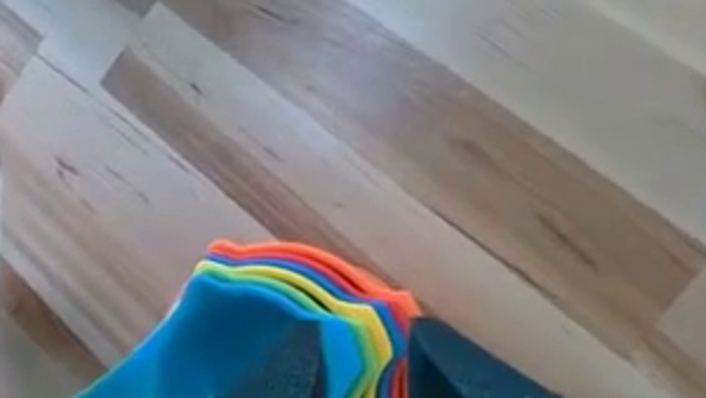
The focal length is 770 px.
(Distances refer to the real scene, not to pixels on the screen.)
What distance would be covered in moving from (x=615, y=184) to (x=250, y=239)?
0.133 meters

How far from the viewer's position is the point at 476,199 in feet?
0.887

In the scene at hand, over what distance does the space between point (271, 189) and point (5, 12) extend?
0.536ft

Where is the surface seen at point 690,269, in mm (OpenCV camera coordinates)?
(106, 22, 247)

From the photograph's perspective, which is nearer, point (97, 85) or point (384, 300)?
point (384, 300)

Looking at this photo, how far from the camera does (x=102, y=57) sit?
1.071 feet

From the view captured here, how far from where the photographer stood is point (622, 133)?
0.259 metres

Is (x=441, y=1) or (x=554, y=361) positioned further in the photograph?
(x=441, y=1)

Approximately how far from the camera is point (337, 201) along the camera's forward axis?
11.24 inches

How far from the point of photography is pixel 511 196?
267mm

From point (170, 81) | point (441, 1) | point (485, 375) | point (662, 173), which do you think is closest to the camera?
point (485, 375)

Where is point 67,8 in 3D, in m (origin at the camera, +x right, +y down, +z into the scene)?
(-0.129, -0.086, 0.336)

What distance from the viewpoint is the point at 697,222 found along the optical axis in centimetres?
24.9

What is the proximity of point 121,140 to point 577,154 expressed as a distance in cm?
18.3

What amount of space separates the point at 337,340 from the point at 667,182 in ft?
0.403

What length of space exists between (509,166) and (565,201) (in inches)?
0.88

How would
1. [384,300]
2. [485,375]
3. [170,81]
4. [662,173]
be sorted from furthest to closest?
[170,81]
[662,173]
[384,300]
[485,375]

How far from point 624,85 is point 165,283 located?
0.186m

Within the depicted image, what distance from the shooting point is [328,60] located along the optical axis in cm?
29.4

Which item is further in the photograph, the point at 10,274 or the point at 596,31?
the point at 10,274

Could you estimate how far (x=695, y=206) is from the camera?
0.250m

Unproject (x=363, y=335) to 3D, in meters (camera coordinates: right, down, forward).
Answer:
(0.003, 0.037, 0.208)

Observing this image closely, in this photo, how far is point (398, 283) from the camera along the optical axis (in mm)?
275
